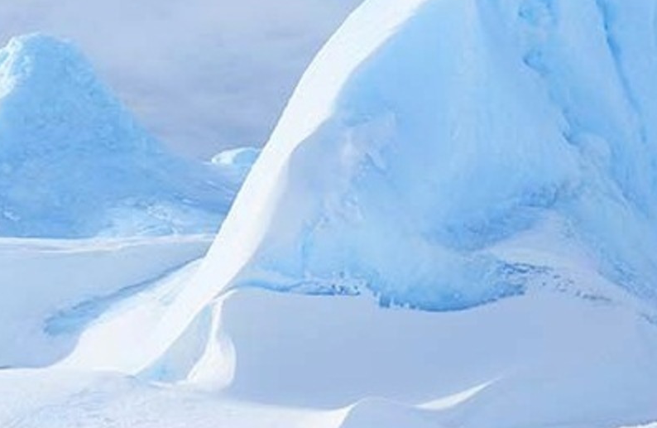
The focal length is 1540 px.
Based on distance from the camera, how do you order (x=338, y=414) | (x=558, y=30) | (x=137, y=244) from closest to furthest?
(x=338, y=414) → (x=558, y=30) → (x=137, y=244)

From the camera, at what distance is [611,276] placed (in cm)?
1295

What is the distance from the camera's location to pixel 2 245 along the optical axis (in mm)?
18606

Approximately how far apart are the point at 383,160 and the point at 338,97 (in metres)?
0.64

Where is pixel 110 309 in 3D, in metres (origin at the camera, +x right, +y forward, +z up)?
(-2.38, 16.79, -1.04)

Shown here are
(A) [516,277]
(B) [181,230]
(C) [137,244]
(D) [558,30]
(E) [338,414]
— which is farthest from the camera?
(B) [181,230]

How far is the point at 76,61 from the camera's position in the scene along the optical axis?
2581 centimetres

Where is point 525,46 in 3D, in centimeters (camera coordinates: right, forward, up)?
(184, 1437, 156)

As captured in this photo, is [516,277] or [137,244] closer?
[516,277]

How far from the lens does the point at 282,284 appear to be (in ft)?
39.1

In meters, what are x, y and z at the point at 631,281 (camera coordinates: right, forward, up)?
(2.60, 13.22, -0.58)

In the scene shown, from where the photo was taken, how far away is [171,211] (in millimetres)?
25736

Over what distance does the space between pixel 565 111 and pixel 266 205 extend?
365 cm

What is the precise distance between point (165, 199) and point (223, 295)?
14.7 meters

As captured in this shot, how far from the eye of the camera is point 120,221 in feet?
80.8

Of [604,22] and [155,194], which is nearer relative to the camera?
[604,22]

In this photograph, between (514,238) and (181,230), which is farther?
(181,230)

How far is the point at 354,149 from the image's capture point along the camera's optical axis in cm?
1235

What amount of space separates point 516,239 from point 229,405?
3.11 m

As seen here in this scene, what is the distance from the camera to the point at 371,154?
12428 mm

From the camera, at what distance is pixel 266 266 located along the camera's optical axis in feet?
39.1

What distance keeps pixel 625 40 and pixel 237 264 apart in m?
5.65

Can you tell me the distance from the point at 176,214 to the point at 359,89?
1327cm
